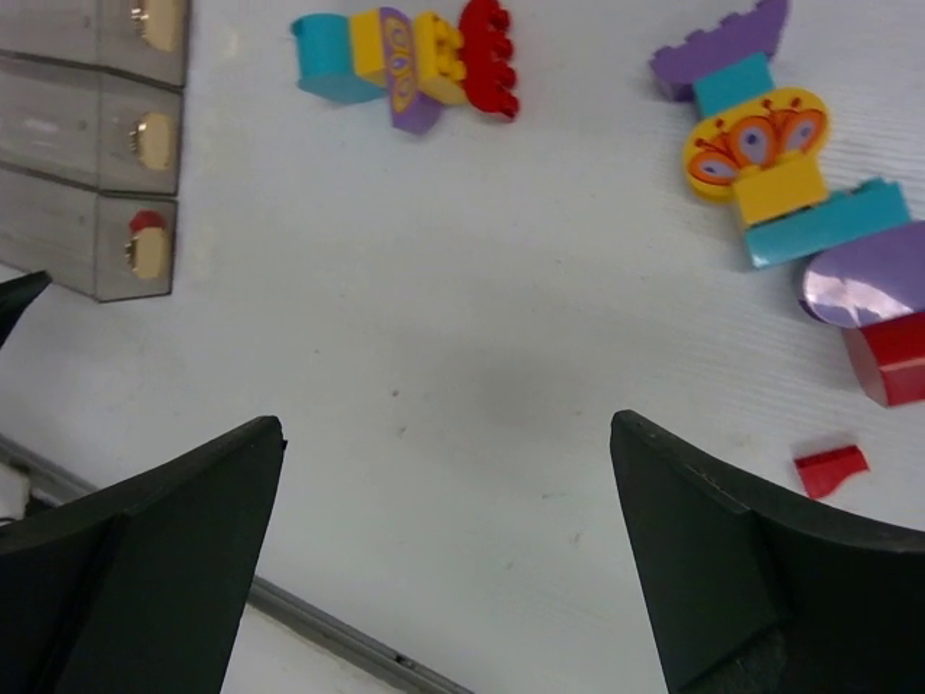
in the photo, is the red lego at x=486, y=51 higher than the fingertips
yes
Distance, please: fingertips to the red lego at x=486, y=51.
approximately 23.9 cm
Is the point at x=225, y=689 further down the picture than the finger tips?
yes
